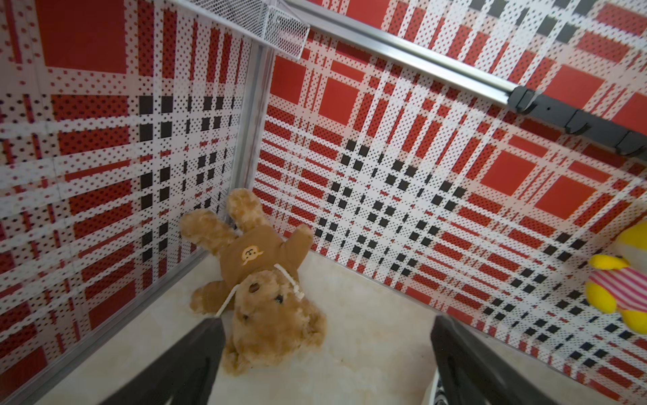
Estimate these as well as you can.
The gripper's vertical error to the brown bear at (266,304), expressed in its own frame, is 17.2cm down.
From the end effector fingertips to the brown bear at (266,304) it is 24.5cm.
